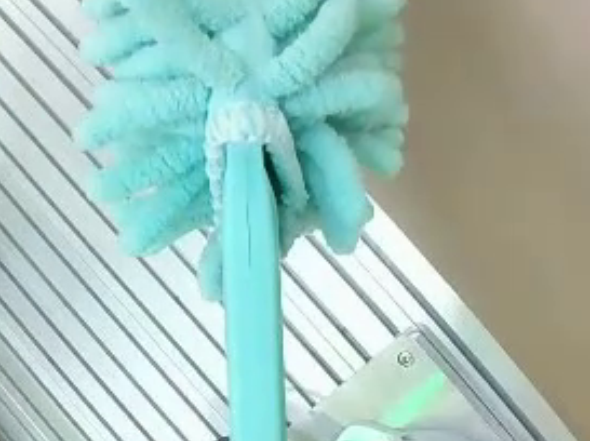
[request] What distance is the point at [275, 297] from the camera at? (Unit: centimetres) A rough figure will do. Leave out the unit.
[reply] 13
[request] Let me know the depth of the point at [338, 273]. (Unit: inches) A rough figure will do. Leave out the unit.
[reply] 21
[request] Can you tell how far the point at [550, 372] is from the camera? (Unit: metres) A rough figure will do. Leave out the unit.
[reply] 0.35
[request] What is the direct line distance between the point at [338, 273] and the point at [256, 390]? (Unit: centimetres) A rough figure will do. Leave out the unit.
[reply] 41
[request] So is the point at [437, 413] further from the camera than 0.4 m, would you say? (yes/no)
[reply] Yes.
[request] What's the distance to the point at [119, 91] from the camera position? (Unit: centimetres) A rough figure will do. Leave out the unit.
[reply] 13
